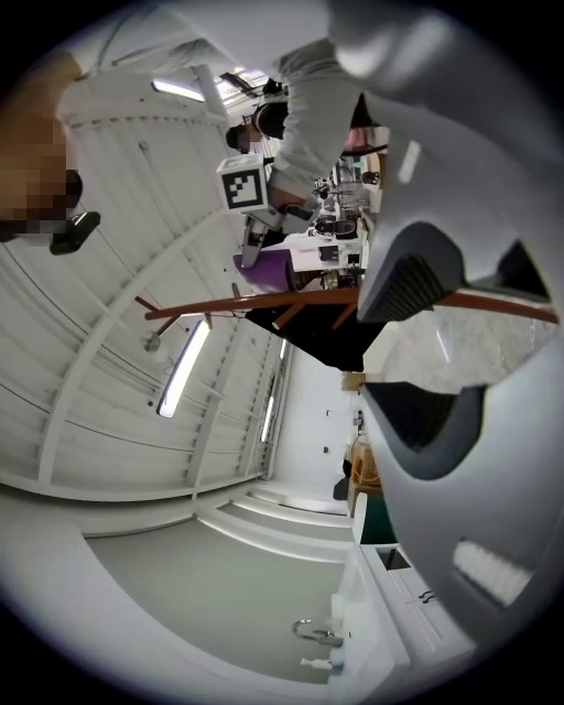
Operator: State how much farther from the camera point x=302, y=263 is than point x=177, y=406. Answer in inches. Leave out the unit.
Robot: 113.3
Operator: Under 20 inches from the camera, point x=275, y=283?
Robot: yep
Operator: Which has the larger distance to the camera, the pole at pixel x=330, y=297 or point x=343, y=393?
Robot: point x=343, y=393
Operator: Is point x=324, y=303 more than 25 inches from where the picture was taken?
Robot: nope
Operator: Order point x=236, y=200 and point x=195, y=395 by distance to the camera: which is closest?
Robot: point x=236, y=200
